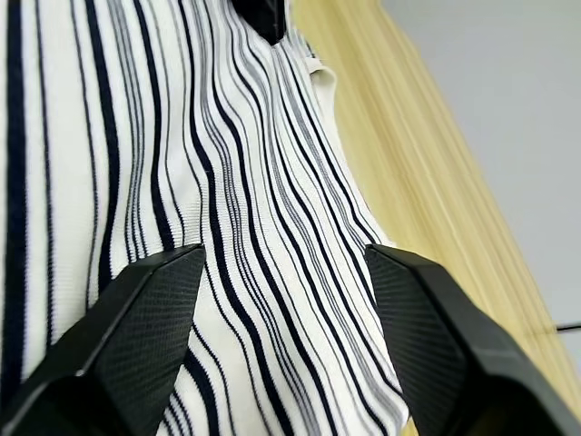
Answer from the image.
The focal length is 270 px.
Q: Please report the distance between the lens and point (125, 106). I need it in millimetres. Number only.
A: 98
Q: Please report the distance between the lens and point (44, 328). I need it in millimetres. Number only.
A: 63
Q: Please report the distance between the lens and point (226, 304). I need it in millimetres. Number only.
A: 115
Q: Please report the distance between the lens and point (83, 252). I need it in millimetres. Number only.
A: 75
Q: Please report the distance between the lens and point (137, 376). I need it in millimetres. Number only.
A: 63
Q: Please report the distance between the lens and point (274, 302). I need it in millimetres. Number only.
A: 131
